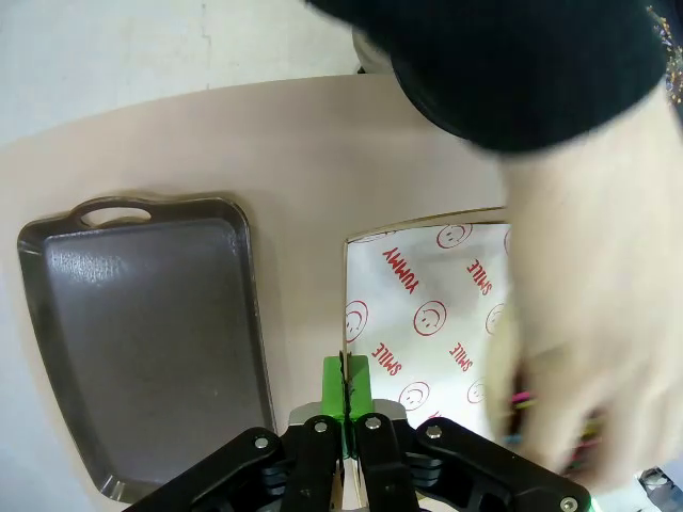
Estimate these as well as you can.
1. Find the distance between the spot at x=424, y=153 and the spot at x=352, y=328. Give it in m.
~0.247 meters
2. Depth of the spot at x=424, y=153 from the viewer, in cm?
~34.7 centimeters
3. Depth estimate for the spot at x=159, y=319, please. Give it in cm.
~36.9 centimeters
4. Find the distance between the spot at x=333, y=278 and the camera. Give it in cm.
~36.8 centimeters
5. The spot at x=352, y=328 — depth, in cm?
~14.9 centimeters
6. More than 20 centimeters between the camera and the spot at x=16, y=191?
Yep
